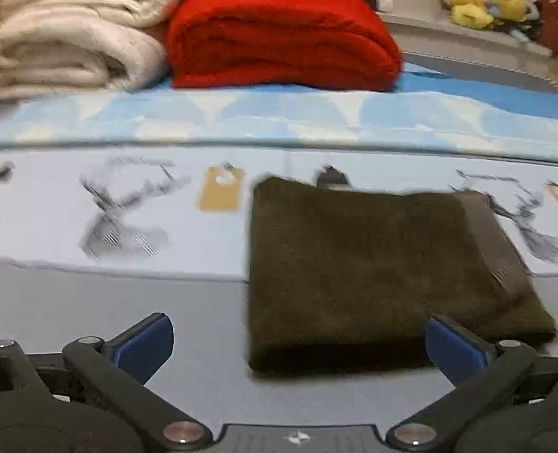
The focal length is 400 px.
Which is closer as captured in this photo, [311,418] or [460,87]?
[311,418]

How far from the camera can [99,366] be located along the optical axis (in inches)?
3.20

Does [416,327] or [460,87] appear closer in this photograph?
[416,327]

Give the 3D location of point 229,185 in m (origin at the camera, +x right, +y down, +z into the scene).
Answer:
(-0.075, -0.061, 0.587)

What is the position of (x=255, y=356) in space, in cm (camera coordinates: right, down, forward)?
(-2.1, 11.0, 32.1)

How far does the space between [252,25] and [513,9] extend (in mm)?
1138

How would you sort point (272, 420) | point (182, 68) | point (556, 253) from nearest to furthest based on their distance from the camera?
point (272, 420)
point (556, 253)
point (182, 68)

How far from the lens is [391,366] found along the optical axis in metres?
0.346

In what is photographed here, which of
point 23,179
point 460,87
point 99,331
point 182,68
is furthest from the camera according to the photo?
point 460,87

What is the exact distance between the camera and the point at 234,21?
0.791 m

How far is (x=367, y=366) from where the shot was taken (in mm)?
348

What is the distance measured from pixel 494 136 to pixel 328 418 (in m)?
0.718

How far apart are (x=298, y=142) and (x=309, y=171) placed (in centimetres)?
9.5

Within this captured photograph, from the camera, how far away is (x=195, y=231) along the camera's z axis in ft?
1.648

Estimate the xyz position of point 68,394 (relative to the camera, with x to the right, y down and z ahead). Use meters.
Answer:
(-0.054, 0.042, 0.083)

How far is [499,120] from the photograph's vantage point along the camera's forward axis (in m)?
0.832

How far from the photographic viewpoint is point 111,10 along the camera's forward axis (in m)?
0.799

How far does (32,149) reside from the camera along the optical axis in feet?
2.246

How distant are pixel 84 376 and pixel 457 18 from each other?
1.571 m

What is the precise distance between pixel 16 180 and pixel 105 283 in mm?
352

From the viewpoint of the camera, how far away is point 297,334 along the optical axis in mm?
317

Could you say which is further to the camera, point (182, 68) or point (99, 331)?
point (182, 68)

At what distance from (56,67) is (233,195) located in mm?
700
